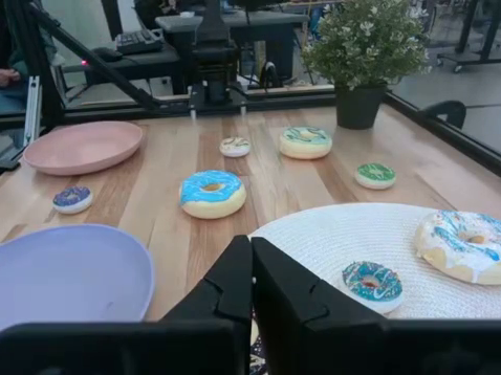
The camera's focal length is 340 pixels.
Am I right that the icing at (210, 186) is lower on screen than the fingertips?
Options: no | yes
no
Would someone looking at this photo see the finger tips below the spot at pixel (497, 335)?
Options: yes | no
no
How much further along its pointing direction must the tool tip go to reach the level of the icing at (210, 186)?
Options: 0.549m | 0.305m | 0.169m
0.305m
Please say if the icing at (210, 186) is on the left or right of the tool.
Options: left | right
left
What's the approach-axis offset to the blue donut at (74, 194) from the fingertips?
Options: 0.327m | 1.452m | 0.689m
0.327m
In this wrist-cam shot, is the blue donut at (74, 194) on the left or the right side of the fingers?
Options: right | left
left
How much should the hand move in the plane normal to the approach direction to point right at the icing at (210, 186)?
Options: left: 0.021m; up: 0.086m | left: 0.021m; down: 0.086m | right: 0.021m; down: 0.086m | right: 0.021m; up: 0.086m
left: 0.021m; down: 0.086m
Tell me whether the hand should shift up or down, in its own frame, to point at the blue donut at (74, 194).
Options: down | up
down
